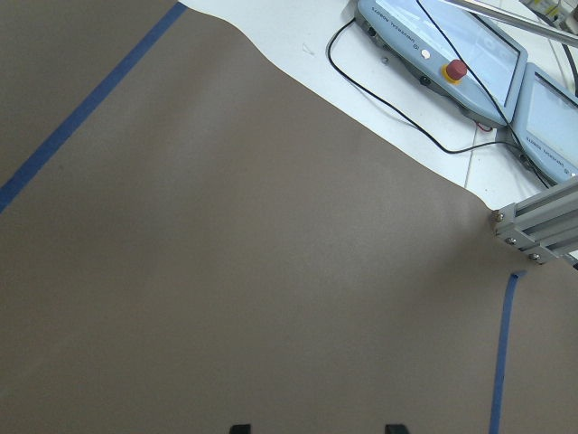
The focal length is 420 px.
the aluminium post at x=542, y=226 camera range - 396 mm
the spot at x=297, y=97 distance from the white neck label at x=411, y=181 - not visible
